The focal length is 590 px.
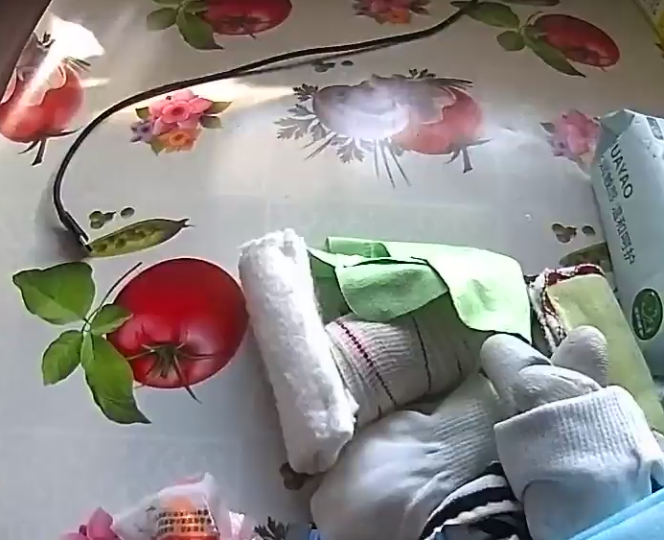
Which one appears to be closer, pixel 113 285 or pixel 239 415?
pixel 239 415

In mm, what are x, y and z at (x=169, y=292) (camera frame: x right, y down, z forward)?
(-79, 9, 279)

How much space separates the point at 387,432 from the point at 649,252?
149mm

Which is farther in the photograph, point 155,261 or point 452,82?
point 452,82

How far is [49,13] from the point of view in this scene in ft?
1.072

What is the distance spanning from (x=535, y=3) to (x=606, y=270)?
25.9 cm

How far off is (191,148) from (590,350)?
0.240 meters

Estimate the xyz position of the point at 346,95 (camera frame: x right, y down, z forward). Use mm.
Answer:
(8, -108, 351)

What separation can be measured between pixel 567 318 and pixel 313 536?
16.7cm

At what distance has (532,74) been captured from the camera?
373 mm

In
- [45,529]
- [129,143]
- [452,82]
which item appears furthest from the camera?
[452,82]

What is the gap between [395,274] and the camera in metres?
0.226

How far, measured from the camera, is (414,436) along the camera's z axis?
0.211m

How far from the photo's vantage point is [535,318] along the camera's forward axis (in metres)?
0.236

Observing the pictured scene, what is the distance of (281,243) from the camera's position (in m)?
0.252

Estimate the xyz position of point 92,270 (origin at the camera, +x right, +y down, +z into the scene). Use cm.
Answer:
(-12.2, -0.4, 28.6)

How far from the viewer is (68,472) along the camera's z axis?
0.233 meters

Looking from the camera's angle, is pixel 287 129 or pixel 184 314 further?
pixel 287 129

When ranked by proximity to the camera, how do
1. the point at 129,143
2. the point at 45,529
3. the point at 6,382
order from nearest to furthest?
the point at 45,529 < the point at 6,382 < the point at 129,143

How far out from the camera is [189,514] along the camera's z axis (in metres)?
0.198

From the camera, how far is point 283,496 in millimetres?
229

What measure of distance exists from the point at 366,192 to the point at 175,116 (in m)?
0.128

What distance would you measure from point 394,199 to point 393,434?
0.449 feet
